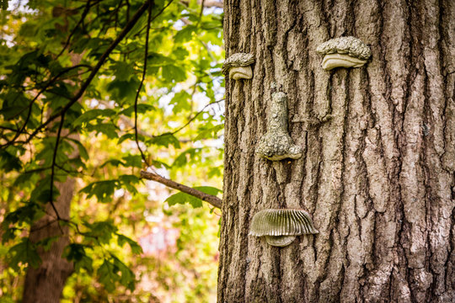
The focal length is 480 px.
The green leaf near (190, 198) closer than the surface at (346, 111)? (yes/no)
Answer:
no
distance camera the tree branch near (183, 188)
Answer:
approximately 95.2 centimeters
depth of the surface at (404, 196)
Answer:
approximately 61.7 centimeters
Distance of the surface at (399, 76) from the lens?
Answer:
approximately 62.9 centimeters
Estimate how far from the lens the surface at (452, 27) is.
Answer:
approximately 63.4 centimeters
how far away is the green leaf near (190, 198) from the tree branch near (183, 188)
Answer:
approximately 12.9 centimeters
